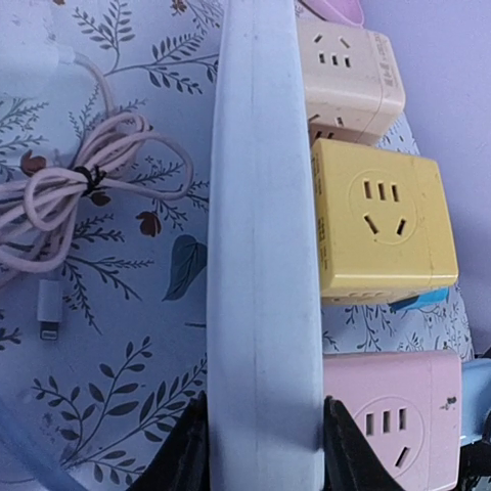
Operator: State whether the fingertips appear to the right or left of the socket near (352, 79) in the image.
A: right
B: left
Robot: B
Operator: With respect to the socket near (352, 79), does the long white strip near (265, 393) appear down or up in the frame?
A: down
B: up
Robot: A
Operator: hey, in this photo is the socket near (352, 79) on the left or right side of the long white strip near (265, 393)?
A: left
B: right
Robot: B
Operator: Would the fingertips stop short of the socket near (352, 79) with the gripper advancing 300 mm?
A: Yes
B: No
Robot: B
